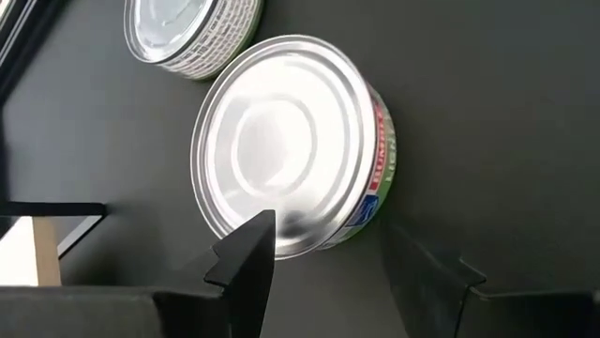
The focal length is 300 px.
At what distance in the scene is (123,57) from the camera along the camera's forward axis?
24.5 cm

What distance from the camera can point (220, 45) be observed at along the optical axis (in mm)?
163

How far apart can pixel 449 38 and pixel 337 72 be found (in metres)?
0.048

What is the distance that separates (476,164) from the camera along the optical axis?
0.343ft

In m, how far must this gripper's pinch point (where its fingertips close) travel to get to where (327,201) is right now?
0.014

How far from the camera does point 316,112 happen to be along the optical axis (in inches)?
4.16

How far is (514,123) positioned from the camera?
0.328 ft

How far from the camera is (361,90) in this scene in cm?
9.6

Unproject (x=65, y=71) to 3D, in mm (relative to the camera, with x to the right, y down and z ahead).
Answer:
(-240, -101, 304)

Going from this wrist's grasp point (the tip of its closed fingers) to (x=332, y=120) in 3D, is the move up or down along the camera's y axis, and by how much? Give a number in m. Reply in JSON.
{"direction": "up", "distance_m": 0.036}

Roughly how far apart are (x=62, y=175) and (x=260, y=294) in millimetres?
297

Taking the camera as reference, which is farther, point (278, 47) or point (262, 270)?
point (278, 47)

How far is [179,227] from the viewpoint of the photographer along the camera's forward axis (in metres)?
0.186

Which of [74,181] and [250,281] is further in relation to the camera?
[74,181]

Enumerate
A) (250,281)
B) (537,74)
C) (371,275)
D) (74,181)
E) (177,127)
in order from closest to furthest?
(250,281)
(537,74)
(371,275)
(177,127)
(74,181)

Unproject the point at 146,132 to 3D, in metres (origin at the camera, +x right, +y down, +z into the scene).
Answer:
(-0.111, -0.028, 0.216)

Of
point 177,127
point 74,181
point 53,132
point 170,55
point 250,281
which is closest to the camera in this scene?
point 250,281

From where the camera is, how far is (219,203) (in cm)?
12.5

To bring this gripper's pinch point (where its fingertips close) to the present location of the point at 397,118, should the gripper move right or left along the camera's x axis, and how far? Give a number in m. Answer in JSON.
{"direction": "right", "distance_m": 0.028}

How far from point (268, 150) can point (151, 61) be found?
0.099 metres

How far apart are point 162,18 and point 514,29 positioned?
16.4 centimetres

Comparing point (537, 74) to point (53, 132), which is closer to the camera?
point (537, 74)

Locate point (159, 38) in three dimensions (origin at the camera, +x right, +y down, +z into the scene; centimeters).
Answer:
(-7.7, -7.2, 16.3)

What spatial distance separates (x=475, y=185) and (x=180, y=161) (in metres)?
0.164

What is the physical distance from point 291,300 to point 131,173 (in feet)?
0.515

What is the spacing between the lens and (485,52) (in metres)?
0.107

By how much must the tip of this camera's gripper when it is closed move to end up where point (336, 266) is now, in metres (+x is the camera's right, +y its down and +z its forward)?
(0.004, 0.021, 0.019)
